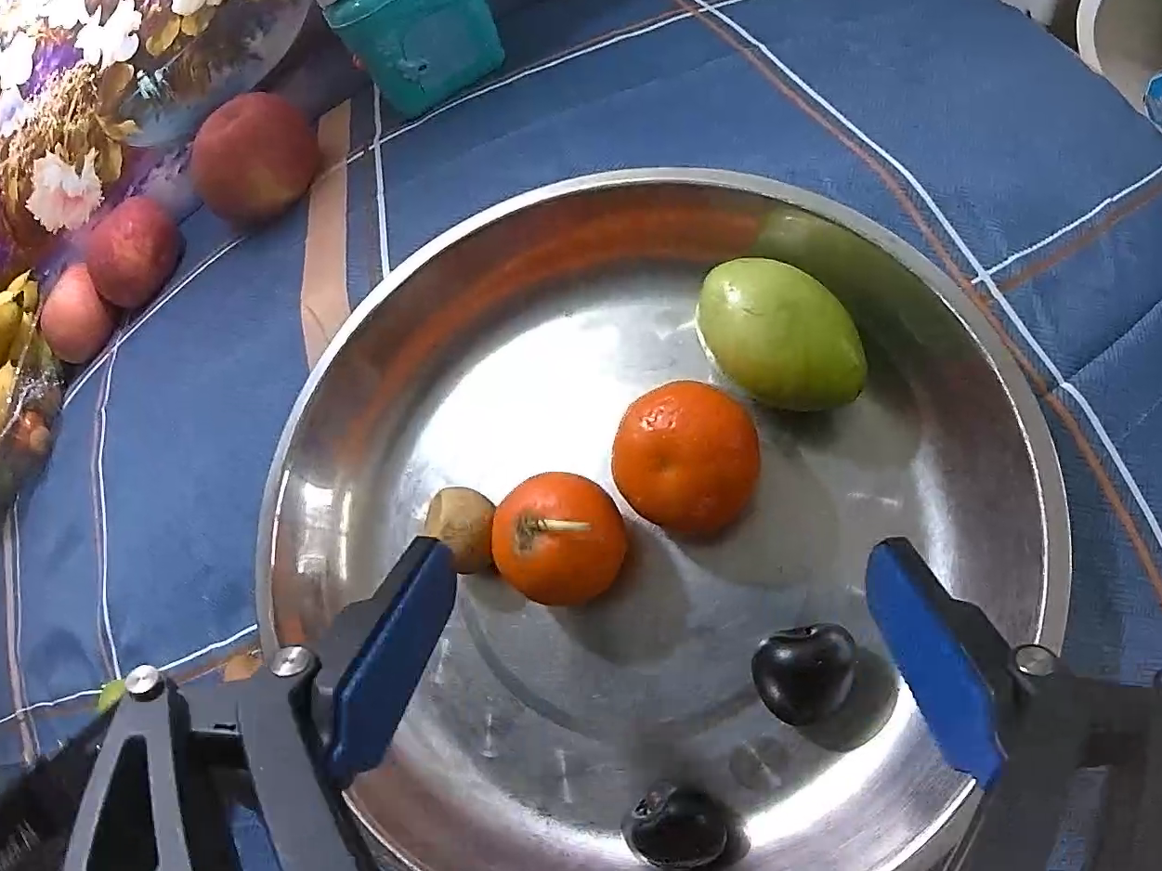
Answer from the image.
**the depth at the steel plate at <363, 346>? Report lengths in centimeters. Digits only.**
17.4

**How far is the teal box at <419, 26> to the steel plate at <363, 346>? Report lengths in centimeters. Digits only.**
17.8

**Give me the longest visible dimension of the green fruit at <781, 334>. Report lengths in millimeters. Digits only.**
53

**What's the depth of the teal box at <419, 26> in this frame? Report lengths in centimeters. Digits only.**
22.7

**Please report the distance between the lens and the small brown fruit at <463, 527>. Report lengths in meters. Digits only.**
0.151

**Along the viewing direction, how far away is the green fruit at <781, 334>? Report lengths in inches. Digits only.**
5.7

